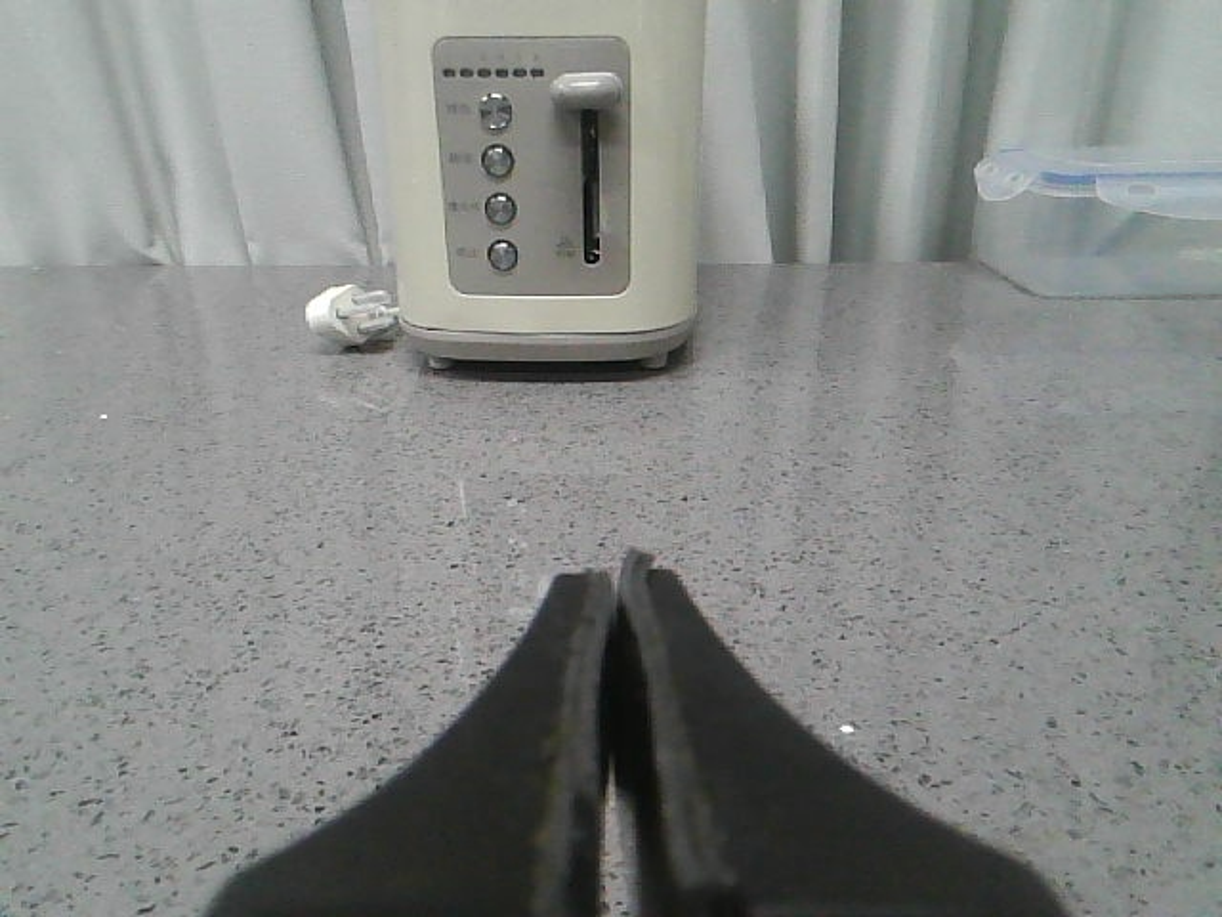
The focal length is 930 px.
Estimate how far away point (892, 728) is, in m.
0.228
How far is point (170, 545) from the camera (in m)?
0.314
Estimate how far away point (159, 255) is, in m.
0.693
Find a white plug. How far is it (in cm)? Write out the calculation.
Position in the image: (350, 314)
Edges: (352, 285), (352, 344)
Size in the image = 344 - 285 = 59 px
Actual size ~ 3.2 cm
Depth = focal length * actual size / size in the image = 930 * 3.2 / 59 = 50.4 cm
